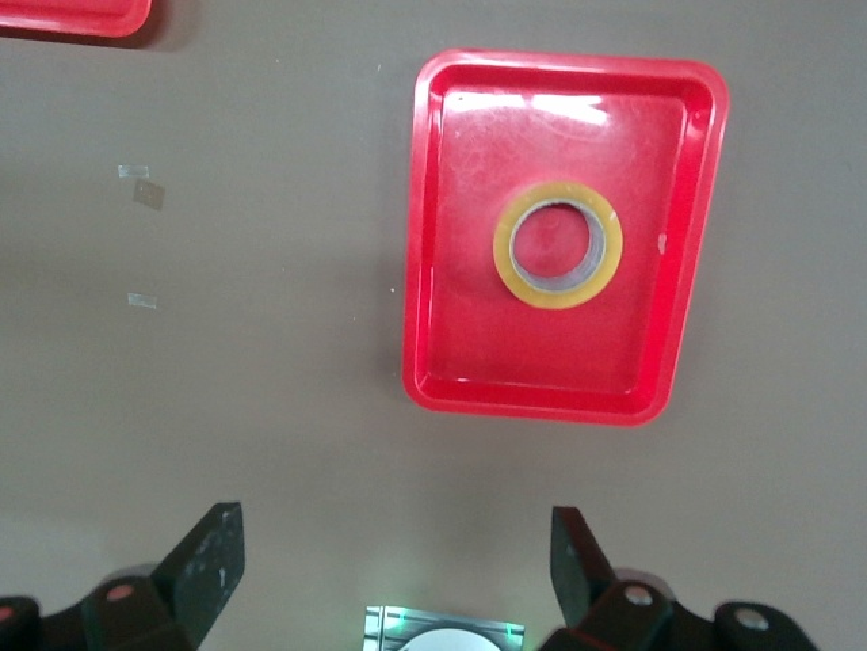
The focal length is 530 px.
Query: With only a small cloth at hand, which would be easier to cover completely, the tape near column 549, row 292 or the plain red tray near column 507, row 121?
Result: the tape
Query: If you moved each item into the custom-cut foam slot meant for the other, which would drop in easily, the plain red tray near column 507, row 121 or the tape near column 549, row 292?
Result: the tape
